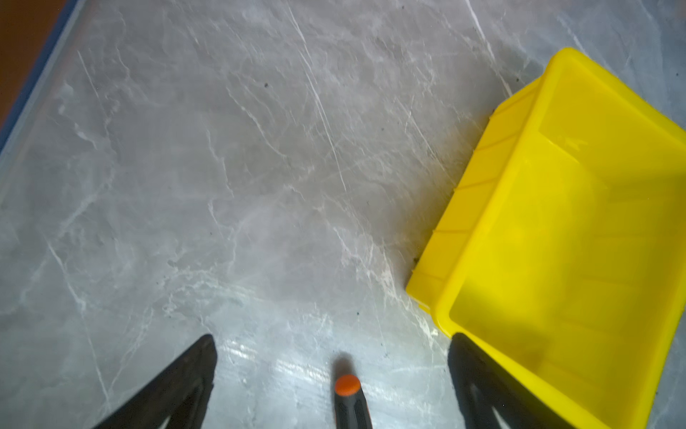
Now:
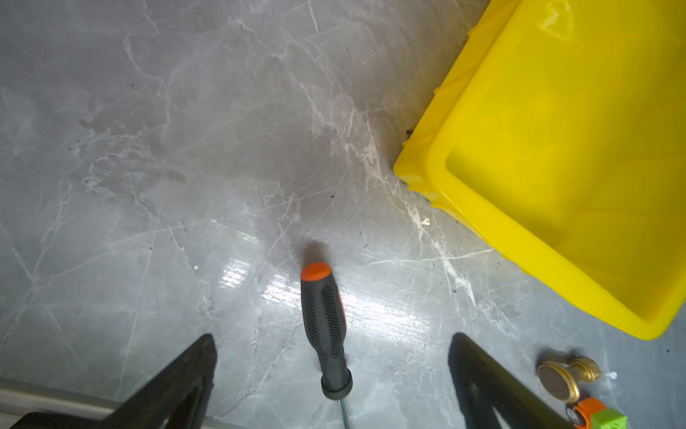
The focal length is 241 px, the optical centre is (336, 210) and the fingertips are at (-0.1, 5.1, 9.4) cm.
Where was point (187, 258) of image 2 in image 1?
[238, 371]
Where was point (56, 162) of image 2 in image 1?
[145, 293]
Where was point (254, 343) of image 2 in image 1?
out of view
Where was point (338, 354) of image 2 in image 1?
out of view
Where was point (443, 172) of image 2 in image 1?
[449, 321]
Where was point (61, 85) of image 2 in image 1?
[158, 236]
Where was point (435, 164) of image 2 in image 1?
[443, 313]
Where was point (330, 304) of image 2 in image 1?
[361, 417]
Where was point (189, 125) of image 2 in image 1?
[250, 261]
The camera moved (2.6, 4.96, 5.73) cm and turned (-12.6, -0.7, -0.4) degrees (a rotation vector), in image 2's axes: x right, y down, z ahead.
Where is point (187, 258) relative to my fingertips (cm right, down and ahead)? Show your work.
In image 1: (238, 371)
Lens distortion: small
With the camera's turn undone = (238, 371) rotated by (12.6, 0.7, 0.4) degrees = (251, 302)
Shift in x = 251 - 187 = 64 px
Pixels from centre = 251 - 336 = -85 px
Depth = (focal length × move right - pixels from centre × move ahead) / shift = (241 × 2.6 - (-85) × 5.73) / 64 = (626.6 - (-487.05)) / 64 = 1113.65 / 64 = 17.4 cm
Right of the camera ≈ -10.8 cm
Down from the camera ≈ 3.2 cm
Offset = (right, down, depth) - fingertips = (-10.8, 3.2, 17.4) - (-0.1, 5.1, 9.4) = (-10.7, -1.9, 8.0) cm
If I closed now, would that point be between the fingertips? no
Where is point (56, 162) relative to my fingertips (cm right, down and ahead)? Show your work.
In image 1: (145, 293)
Lens distortion: small
With the camera's turn undone = (145, 293) rotated by (12.6, 0.7, 0.4) degrees = (158, 235)
Shift in x = 158 - 56 = 102 px
Pixels from centre = 158 - 336 = -178 px
Depth = (focal length × move right - pixels from centre × move ahead) / shift = (241 × 2.6 - (-178) × 5.73) / 102 = (626.6 - (-1019.94)) / 102 = 1646.54 / 102 = 16.1 cm
Right of the camera = (x - centre x) × depth / focal length = (56 - 336) × 16.1 / 241 = -18.7 cm
Down from the camera = (y - centre y) × depth / focal length = (162 - 210) × 16.1 / 241 = -3.2 cm
Offset = (right, down, depth) - fingertips = (-18.7, -3.2, 16.1) - (-0.1, 5.1, 9.4) = (-18.6, -8.3, 6.7) cm
If I closed now, would that point be between the fingertips? no
